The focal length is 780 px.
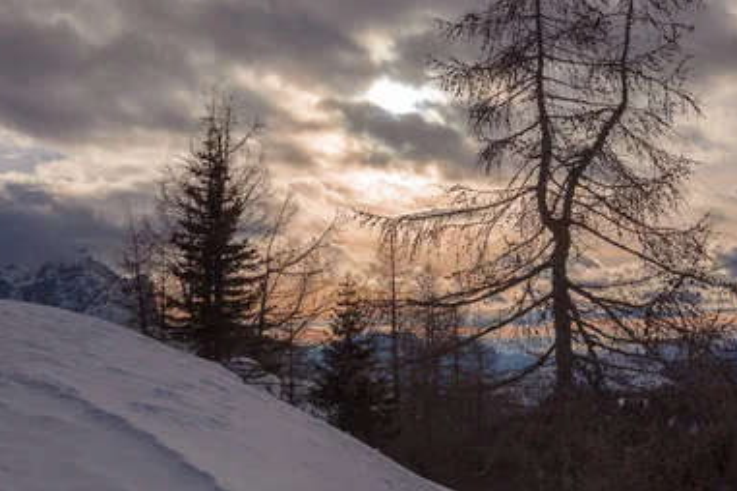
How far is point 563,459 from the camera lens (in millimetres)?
9025

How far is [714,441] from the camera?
8801mm

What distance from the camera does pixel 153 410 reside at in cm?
778

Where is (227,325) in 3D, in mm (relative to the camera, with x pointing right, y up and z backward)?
(-4295, -2435, -23916)

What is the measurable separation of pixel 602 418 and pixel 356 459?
3000 mm

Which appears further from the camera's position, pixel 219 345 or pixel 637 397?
pixel 219 345

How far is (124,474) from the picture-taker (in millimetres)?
5727

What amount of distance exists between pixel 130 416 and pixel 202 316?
679 inches

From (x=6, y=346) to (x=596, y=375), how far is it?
6.98m

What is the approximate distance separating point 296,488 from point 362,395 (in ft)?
72.0

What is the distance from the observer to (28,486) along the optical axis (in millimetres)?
5170

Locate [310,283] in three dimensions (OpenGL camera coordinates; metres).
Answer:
(-1.76, -1.14, -23.82)

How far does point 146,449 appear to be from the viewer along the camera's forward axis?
250 inches

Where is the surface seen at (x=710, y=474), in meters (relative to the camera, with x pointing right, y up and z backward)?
(3.99, -2.66, -9.15)

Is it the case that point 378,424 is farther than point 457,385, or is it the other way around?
point 378,424

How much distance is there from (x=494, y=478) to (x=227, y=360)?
13.0 meters

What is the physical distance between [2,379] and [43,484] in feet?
8.54

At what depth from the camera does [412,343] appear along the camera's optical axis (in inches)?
446

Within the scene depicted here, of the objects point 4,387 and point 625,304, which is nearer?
point 4,387

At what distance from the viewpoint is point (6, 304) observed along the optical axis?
484 inches

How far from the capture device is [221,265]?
79.5 ft

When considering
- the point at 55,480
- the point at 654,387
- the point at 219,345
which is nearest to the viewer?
the point at 55,480

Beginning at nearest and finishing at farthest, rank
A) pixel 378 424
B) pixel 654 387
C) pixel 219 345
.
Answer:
pixel 654 387
pixel 219 345
pixel 378 424
